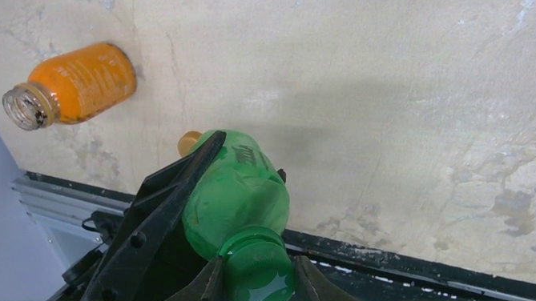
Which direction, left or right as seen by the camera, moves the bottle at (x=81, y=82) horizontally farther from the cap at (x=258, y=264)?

left

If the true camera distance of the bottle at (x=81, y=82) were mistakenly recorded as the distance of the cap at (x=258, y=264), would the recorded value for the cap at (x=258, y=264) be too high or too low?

too high

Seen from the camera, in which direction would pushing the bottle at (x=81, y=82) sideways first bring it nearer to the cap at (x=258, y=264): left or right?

right

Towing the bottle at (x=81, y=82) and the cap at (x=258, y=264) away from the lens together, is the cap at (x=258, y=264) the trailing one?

yes

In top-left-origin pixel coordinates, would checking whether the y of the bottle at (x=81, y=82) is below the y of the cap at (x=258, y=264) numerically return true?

yes

